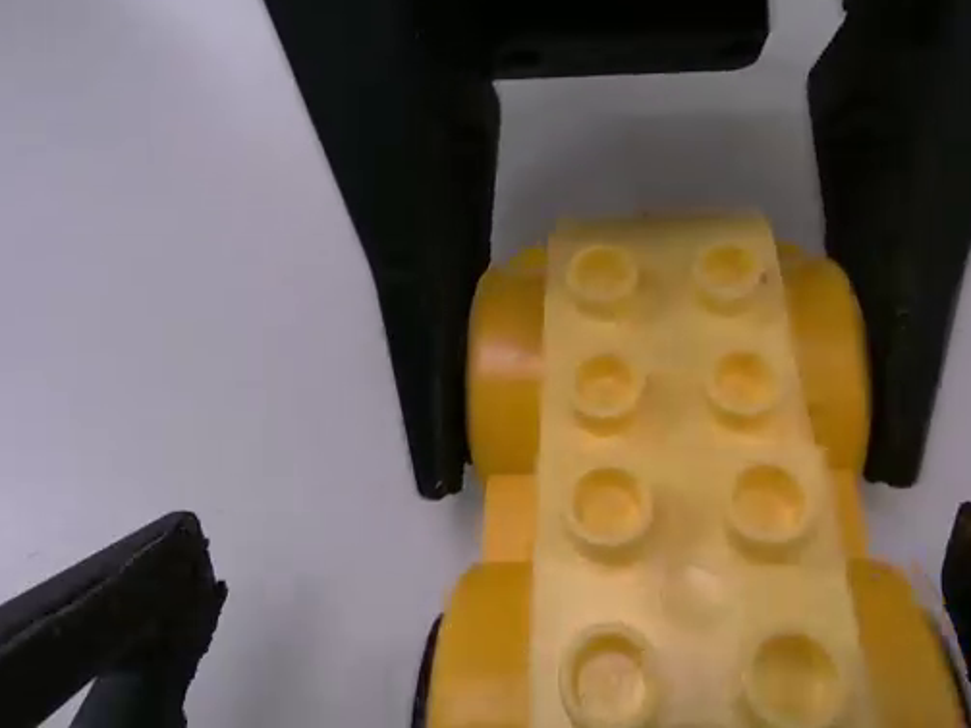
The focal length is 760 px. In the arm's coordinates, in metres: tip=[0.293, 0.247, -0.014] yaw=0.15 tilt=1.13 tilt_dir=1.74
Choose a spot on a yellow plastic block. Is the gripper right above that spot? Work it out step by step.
Yellow plastic block: pixel (693, 603)
Going straight down, the gripper lands at: (579, 551)
Gap right in the image ≈ 0.012 m
Gap up in the image ≈ -0.010 m
Image right, in the arm's axes = (cos(yaw), sin(yaw)) = (cos(0.15), sin(0.15)) = (0.989, 0.149)
Image up, in the arm's axes = (-sin(yaw), cos(yaw)) = (-0.149, 0.989)
Move = gap right × image right + gap up × image up = 0.012 × (0.989, 0.149) + (-0.010) × (-0.149, 0.989) = (0.013, -0.008) m
New position = tip + move = (0.293, 0.247) + (0.013, -0.008) = (0.306, 0.239) m
Distance to move = √(0.013² + (-0.008)²) = 0.015 m
Lined up (within 0.02 m)? 0.015 < 0.02, so yes
